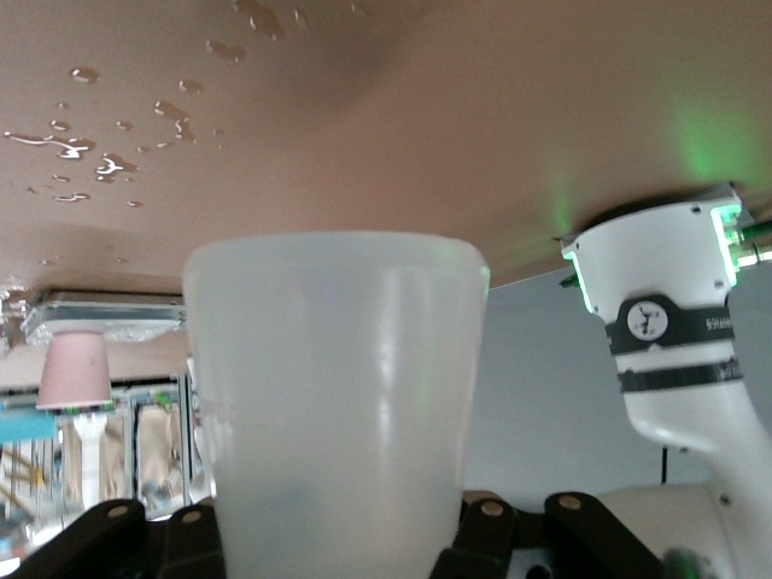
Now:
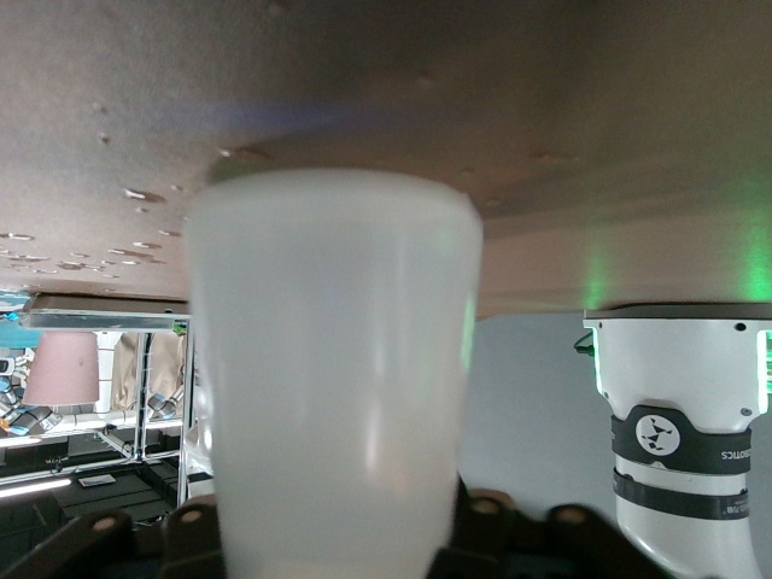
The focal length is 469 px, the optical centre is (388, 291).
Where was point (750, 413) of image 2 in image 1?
[723, 285]
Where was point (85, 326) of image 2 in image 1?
[96, 318]
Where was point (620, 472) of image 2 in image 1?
[621, 371]
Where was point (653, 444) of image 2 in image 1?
[645, 330]
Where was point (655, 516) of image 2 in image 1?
[663, 396]
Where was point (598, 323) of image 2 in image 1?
[575, 245]
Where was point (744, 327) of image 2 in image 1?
[699, 209]
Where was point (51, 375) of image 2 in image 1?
[65, 374]
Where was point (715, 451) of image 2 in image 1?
[701, 322]
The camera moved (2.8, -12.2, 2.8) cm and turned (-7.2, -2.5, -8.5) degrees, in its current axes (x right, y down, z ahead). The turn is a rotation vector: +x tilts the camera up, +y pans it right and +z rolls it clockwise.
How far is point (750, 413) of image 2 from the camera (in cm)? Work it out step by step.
Match in image 1: (723, 285)
Lens distortion: small
Corrected for the turn = (723, 285) rotated by (7.2, 2.5, 8.5) degrees = (757, 278)
Parallax in y = 278 - 413 = -135 px
Pixels from centre = 278 - 291 = -13 px
Depth = (focal length * move down - pixels from centre * move ahead) / parallax = (469 * (-12.2) - (-13) * 2.8) / (-135) = (-5721.8 - (-36.4)) / (-135) = -5685.4 / (-135) = 42.1 cm
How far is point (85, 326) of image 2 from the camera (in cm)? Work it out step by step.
Match in image 1: (96, 318)
Lens distortion: small
Corrected for the turn = (96, 318) rotated by (7.2, 2.5, 8.5) degrees = (125, 218)
Parallax in y = 218 - 326 = -108 px
Pixels from centre = 218 - 291 = -73 px
Depth = (focal length * move down - pixels from centre * move ahead) / parallax = (469 * (-12.2) - (-73) * 2.8) / (-108) = (-5721.8 - (-204.4)) / (-108) = -5517.4 / (-108) = 51.1 cm
